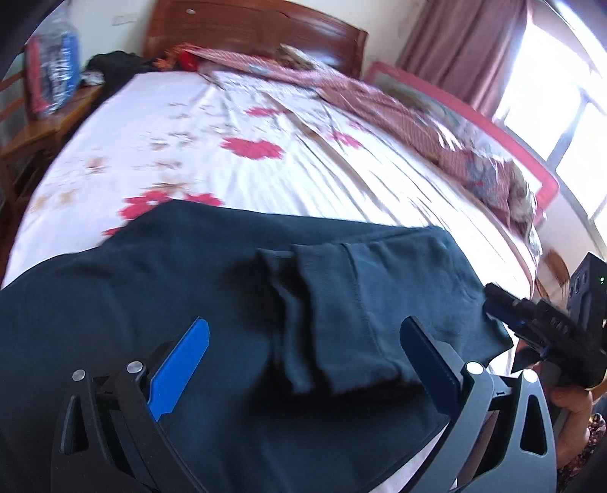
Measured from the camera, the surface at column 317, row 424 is 4.7 inches away.
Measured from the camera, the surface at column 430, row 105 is 48.2 inches away.
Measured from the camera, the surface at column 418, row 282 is 8.8 inches away.
